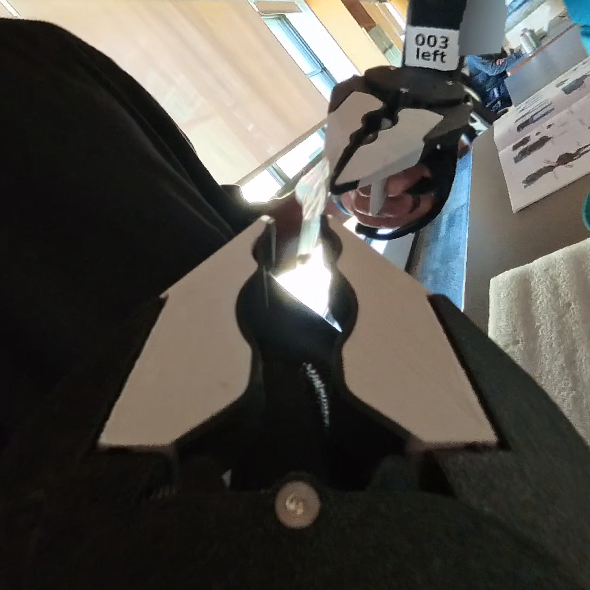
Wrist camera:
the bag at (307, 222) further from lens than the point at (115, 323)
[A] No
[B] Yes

[A] No

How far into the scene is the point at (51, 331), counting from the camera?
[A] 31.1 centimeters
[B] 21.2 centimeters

[B] 21.2 centimeters

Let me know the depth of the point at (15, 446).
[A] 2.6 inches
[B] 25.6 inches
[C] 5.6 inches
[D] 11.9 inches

[A] 2.6 inches

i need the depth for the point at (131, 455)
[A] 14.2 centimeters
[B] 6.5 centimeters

[B] 6.5 centimeters

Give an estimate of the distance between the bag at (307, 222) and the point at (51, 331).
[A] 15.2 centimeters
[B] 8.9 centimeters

[A] 15.2 centimeters

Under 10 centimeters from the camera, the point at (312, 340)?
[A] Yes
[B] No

[B] No

